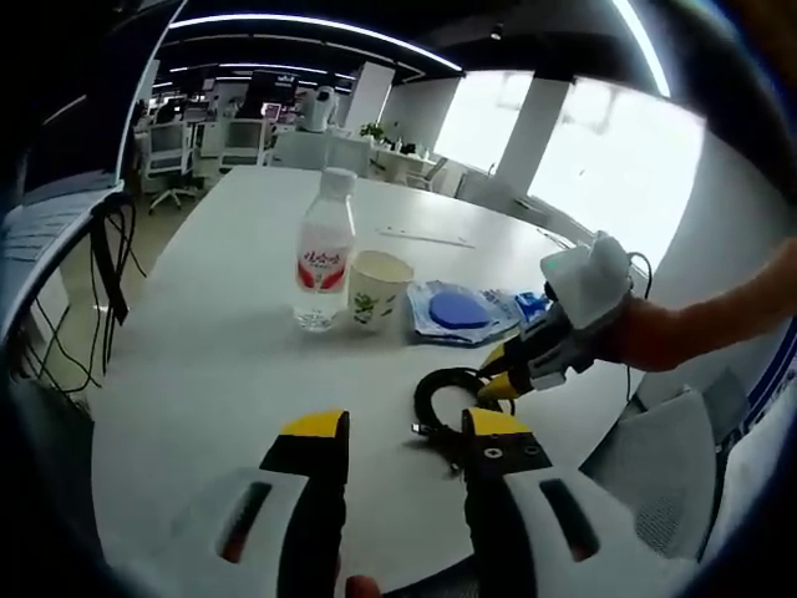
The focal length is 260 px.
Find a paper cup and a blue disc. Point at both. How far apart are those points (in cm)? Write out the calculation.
Paper cup: pixel (375, 287), depth ≈ 27.3 cm
Blue disc: pixel (455, 310), depth ≈ 39.0 cm
Difference across the image ≈ 11.0 cm
Depth difference = 39.0 − 27.3 = 11.7 cm
Total distance = √(difference across the image² + depth difference²) = √(11.0² + 11.7²) = 16.1 cm
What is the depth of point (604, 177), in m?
2.005
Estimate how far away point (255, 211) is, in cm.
49.6
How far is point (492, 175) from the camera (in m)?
3.195
